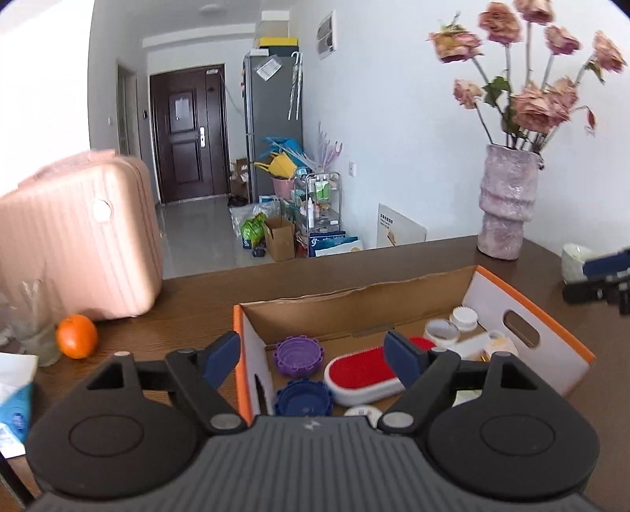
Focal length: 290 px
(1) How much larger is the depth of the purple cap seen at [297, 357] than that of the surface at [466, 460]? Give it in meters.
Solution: 0.258 m
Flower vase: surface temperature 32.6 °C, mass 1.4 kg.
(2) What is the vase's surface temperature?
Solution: The vase's surface temperature is 32.6 °C.
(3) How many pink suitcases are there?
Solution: Just one
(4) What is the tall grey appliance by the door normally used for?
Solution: Refrigeration
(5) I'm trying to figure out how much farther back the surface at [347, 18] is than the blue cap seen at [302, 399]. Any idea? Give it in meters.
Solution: 1.139 m
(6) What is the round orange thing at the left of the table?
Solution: Orange
